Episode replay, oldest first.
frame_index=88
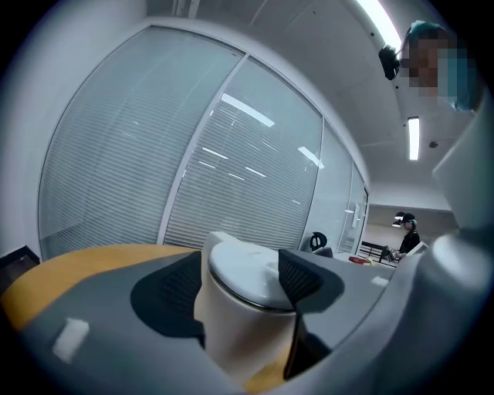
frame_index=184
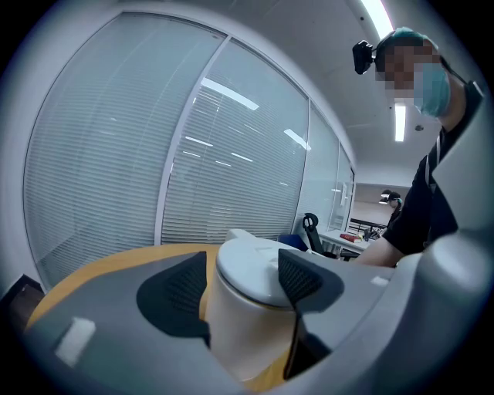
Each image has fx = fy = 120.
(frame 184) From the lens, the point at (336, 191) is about 1737 mm away.
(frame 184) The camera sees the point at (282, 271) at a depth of 86 mm.
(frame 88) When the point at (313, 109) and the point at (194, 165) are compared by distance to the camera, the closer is the point at (194, 165).
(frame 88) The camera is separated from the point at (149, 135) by 475 mm.
